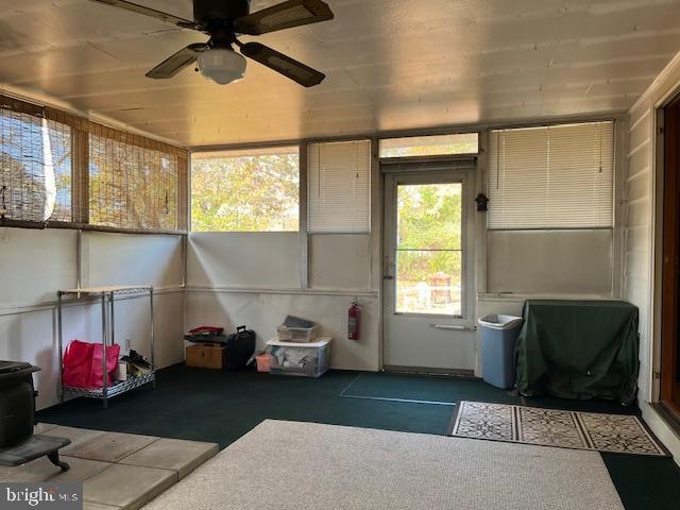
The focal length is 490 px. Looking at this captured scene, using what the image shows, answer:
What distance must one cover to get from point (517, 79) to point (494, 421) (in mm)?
2406

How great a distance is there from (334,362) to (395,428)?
1.81 metres

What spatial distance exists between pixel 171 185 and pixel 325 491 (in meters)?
3.92

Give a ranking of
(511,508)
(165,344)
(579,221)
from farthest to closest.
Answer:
(165,344) → (579,221) → (511,508)

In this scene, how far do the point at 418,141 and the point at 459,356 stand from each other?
2.18 meters

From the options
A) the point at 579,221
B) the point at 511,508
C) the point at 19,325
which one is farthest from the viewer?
the point at 579,221

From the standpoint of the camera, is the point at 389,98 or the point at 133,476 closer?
the point at 133,476

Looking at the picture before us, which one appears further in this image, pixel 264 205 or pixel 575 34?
pixel 264 205

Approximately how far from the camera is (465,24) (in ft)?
8.41

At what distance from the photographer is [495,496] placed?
8.02ft

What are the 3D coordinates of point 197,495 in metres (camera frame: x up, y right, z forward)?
(-1.21, -0.72, 2.49)

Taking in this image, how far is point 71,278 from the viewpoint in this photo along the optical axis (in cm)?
414

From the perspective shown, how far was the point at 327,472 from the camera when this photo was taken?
273 centimetres

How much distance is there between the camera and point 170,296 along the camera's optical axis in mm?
5426

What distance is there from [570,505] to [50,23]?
3572mm

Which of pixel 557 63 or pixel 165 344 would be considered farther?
pixel 165 344

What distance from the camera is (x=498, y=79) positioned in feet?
11.1

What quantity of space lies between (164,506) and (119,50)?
100.0 inches

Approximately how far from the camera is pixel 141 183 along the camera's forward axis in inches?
195

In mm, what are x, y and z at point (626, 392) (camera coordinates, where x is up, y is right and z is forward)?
(-1082, 2251, 3879)

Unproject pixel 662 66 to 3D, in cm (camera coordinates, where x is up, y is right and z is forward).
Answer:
(120, 205, 314)

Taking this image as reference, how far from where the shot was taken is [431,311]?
5.00 meters

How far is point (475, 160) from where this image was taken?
4812mm
